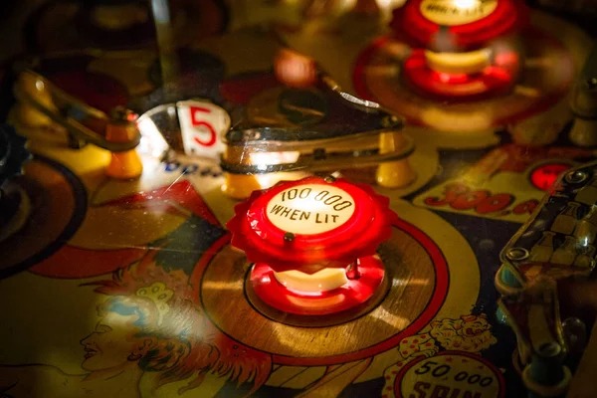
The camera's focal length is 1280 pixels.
Determine the physical width of the pop bumper at (312, 245).
around 7.5cm
Depth reading at the pop bumper at (312, 245)?
around 60.5cm
